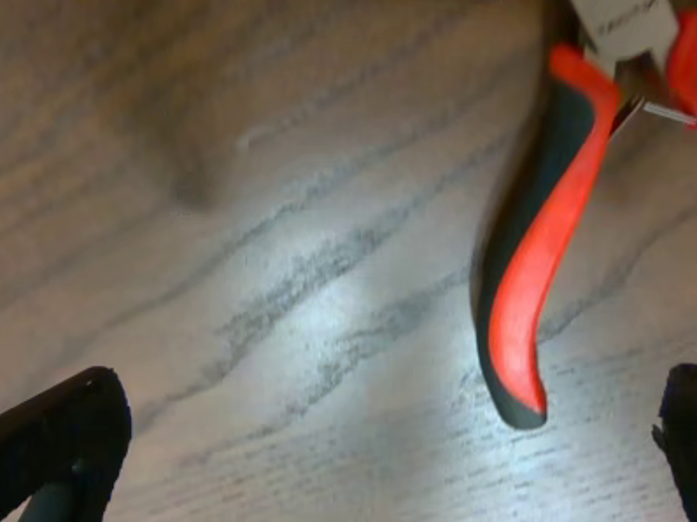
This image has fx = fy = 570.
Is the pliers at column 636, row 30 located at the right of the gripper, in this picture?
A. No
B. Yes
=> B
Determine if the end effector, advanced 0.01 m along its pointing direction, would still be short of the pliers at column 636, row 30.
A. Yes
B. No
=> A
